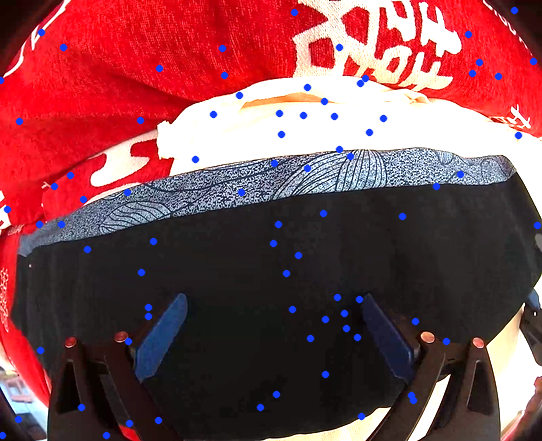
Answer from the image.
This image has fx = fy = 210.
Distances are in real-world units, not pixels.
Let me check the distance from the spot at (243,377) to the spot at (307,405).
It comes to 4.7 cm.

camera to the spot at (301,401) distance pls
About 10.1 cm.

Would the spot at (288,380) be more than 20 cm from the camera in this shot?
no

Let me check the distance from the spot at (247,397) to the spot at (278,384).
It comes to 2.3 cm.

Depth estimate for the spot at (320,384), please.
10.7 cm from the camera.

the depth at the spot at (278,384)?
11.0 cm, roughly.

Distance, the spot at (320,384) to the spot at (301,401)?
Estimated: 1.7 cm.

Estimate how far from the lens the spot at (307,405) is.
Approximately 9.8 cm.

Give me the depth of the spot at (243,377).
I'd say 11.5 cm.

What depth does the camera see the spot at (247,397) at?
I'd estimate 10.6 cm.

